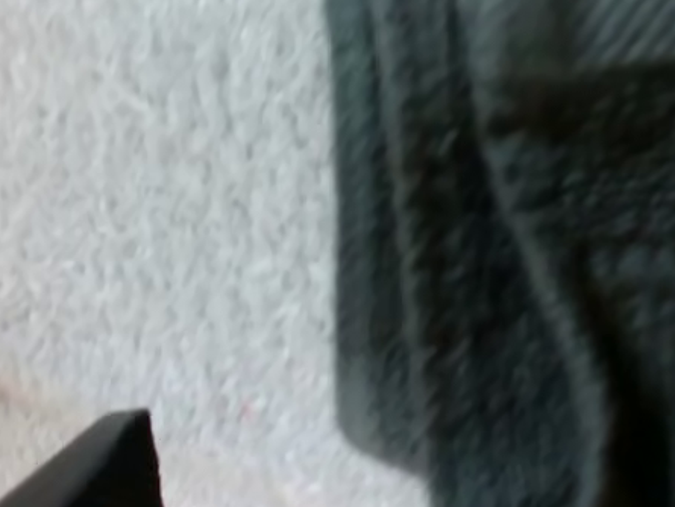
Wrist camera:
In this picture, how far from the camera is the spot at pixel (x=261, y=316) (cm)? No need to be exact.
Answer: 20 centimeters
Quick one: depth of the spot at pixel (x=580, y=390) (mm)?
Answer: 145 millimeters
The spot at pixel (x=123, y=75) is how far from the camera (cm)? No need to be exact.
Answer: 20 centimeters
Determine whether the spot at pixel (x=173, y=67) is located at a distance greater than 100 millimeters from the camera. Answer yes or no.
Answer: Yes
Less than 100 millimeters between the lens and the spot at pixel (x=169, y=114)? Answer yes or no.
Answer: No
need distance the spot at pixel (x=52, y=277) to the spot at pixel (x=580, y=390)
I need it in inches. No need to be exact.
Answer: 5 inches
